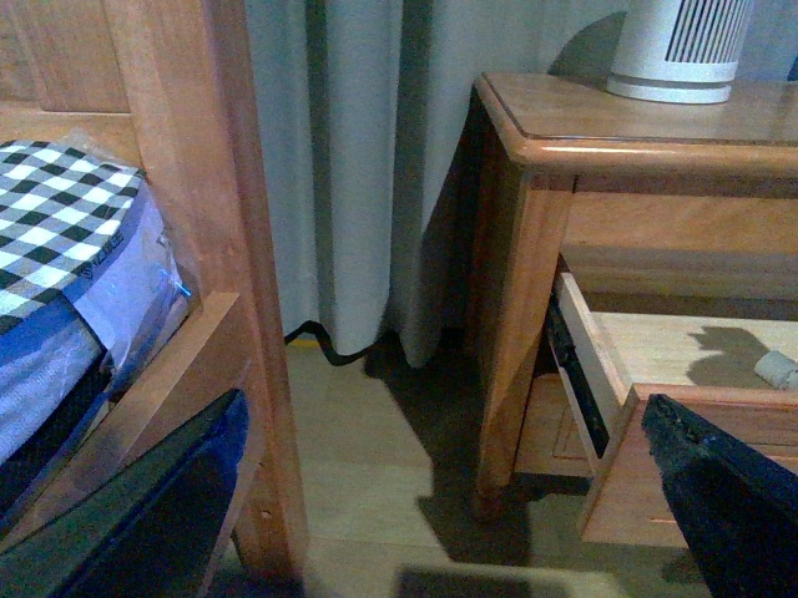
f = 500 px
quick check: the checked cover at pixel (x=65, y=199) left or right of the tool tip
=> Pretty sure it's left.
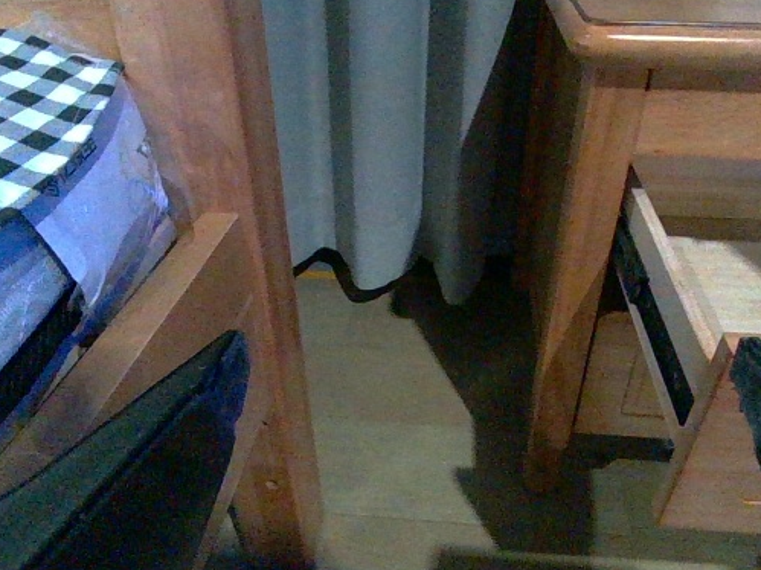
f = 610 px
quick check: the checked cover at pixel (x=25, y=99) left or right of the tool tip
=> Pretty sure it's left.
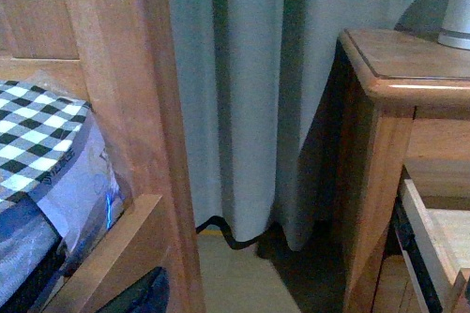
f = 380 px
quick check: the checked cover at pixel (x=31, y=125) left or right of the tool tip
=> Pretty sure it's left.
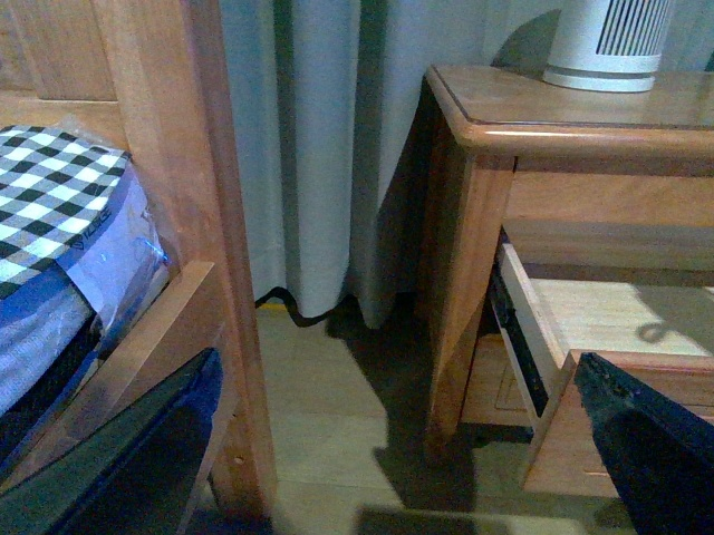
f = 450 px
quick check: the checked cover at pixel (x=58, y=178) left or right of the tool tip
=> Pretty sure it's left.
